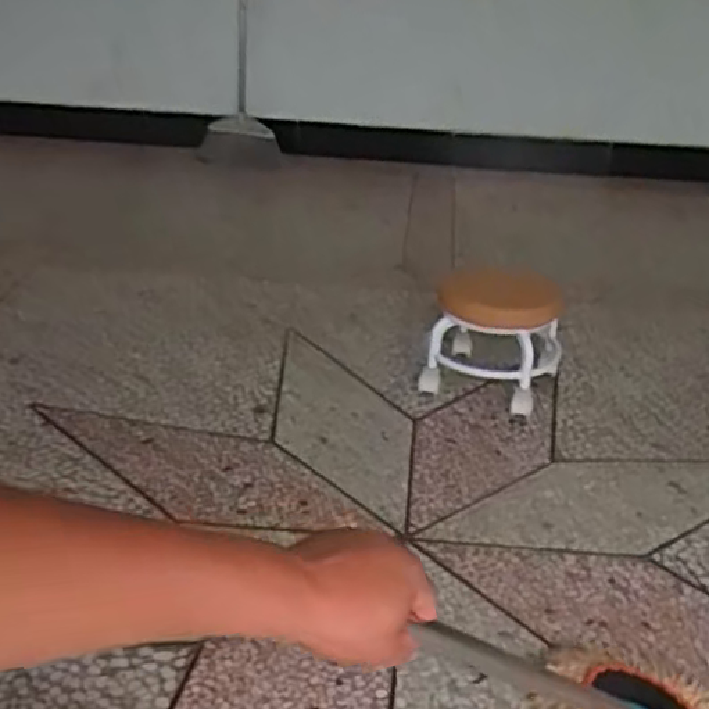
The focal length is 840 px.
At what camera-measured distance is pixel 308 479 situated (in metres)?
1.559

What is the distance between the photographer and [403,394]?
1.899 m

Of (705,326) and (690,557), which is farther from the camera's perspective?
(705,326)

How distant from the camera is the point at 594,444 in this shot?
169.8 centimetres

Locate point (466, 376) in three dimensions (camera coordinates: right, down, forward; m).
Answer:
(0.252, 0.055, 1.879)

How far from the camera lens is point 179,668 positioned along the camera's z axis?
44.04 inches

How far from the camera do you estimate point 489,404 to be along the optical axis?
1833 mm

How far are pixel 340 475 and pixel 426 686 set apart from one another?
55.2 centimetres

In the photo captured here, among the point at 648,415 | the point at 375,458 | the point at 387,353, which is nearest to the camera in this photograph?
the point at 375,458

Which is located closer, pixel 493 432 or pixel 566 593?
pixel 566 593

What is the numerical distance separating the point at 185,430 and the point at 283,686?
0.777 m

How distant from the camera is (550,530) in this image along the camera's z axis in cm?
141.6

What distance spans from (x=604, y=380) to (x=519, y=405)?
0.993 ft

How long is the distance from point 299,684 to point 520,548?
0.457 meters

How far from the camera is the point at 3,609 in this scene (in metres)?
0.384

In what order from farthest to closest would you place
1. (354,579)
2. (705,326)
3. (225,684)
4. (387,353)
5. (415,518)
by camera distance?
(705,326) > (387,353) > (415,518) > (225,684) > (354,579)

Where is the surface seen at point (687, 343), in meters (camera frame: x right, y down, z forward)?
(0.899, -0.025, 2.247)

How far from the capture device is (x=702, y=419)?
1.797 m

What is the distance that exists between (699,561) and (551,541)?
246 millimetres

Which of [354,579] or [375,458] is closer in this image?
[354,579]

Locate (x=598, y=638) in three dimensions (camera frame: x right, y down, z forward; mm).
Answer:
(357, 416, 1168)

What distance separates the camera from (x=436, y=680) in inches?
43.12

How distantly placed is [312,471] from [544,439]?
490 mm
